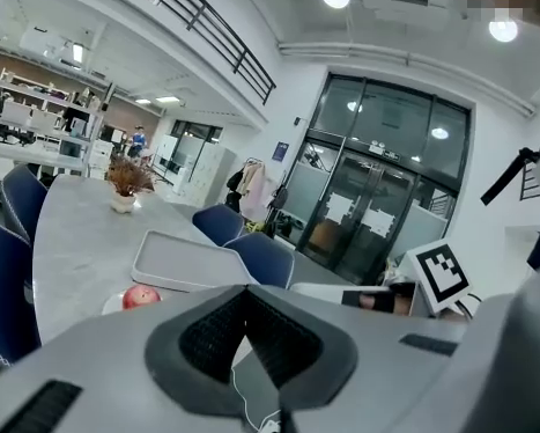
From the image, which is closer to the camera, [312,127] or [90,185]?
[90,185]

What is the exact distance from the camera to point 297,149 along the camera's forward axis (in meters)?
3.783

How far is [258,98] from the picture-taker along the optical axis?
3.732 meters

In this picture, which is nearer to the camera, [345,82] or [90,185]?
[90,185]

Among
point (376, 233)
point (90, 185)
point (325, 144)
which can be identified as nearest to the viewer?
point (90, 185)

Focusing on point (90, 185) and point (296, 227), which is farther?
point (296, 227)

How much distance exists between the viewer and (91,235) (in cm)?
38.6

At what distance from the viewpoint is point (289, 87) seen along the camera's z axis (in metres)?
3.778

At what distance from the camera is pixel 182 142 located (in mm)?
5555

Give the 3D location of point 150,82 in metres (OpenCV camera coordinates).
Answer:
(-3.069, -3.548, 3.194)

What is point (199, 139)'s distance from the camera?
207.91 inches

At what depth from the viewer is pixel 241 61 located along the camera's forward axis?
2810 mm

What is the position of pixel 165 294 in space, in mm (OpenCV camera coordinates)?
(-261, 208, 386)

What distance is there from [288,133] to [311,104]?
2.886 ft

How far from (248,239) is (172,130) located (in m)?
6.655

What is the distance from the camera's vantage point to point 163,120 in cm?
549.3

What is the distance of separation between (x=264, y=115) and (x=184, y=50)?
7.609 ft

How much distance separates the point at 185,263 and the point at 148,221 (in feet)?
1.041

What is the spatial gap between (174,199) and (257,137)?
271.0cm

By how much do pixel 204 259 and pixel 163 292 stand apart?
229 mm

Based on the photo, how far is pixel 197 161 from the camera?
15.938 ft

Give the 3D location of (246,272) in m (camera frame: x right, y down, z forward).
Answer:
(-0.083, 0.210, 0.634)

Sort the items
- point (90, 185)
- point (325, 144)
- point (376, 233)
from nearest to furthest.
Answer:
point (90, 185)
point (376, 233)
point (325, 144)
